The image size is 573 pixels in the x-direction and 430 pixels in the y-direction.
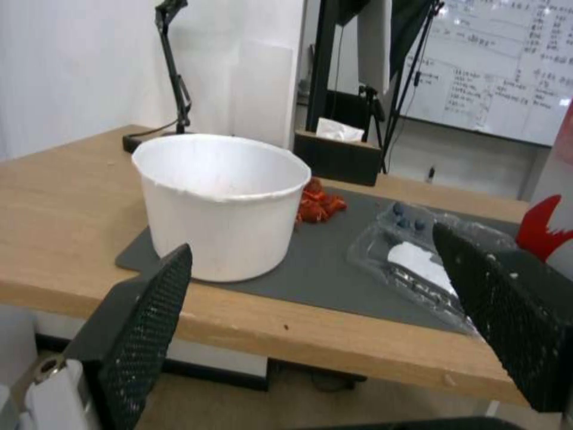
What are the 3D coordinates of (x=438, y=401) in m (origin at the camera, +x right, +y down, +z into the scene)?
(0.682, 0.620, 1.292)

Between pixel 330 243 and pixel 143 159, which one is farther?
pixel 330 243

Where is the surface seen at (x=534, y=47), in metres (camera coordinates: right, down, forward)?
(2.016, -1.035, 2.337)

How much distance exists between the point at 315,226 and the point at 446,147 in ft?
9.513

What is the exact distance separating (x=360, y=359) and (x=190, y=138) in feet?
1.139

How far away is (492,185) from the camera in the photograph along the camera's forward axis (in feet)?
9.805

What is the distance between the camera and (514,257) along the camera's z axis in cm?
8.7

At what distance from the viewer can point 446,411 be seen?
4.142 feet

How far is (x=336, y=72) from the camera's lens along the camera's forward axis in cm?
259.0

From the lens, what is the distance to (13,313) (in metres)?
1.042

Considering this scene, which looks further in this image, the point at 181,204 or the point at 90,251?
the point at 90,251

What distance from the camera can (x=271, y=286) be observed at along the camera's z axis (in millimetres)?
354

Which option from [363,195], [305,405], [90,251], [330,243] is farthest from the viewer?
[305,405]

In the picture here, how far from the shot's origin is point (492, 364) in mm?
304

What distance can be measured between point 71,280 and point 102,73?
749 millimetres

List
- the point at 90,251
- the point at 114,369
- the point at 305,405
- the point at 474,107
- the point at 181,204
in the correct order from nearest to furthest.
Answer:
the point at 114,369
the point at 181,204
the point at 90,251
the point at 305,405
the point at 474,107

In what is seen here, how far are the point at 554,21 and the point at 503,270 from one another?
3.229 meters

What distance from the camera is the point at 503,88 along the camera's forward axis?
244.5cm

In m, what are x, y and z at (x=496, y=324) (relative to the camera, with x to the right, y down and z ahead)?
(0.061, 0.023, 0.083)

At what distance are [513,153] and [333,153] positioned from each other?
305.4cm

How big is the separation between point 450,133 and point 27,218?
10.574 feet

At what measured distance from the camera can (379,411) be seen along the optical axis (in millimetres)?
1207

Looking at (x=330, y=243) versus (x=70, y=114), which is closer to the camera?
(x=330, y=243)
